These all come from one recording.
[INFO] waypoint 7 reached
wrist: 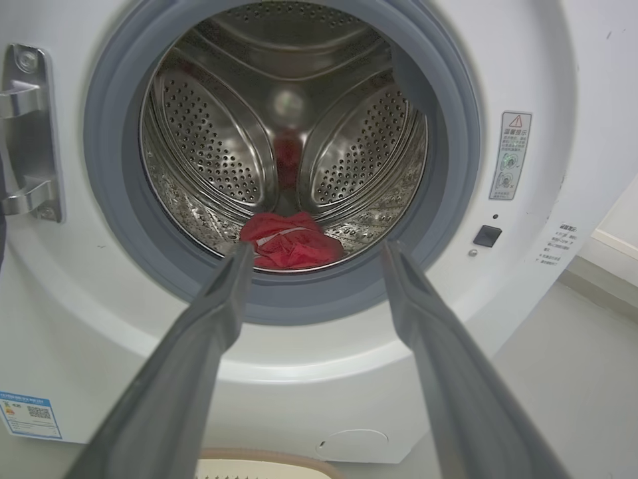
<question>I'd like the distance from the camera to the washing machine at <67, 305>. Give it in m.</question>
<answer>0.326 meters</answer>
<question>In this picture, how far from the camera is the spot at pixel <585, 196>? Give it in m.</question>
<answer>0.294 meters</answer>
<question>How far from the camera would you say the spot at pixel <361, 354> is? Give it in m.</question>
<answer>0.418 meters</answer>
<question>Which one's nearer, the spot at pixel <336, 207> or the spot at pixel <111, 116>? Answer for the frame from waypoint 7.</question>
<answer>The spot at pixel <111, 116></answer>
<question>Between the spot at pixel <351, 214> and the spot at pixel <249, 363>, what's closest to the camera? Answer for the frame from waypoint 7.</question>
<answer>The spot at pixel <249, 363></answer>
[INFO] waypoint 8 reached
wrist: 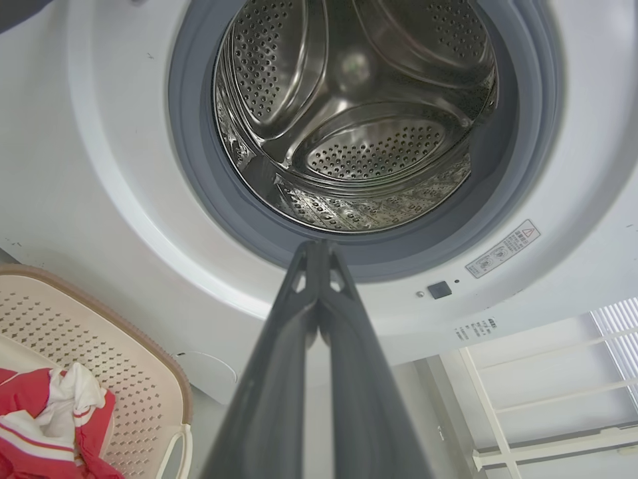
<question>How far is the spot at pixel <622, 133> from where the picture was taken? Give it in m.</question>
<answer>0.257 meters</answer>
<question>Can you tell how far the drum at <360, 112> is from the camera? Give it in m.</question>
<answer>0.653 meters</answer>
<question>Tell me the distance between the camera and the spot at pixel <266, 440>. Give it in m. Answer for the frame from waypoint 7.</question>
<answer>0.488 meters</answer>
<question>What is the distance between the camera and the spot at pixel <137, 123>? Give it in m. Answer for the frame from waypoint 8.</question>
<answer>0.314 meters</answer>
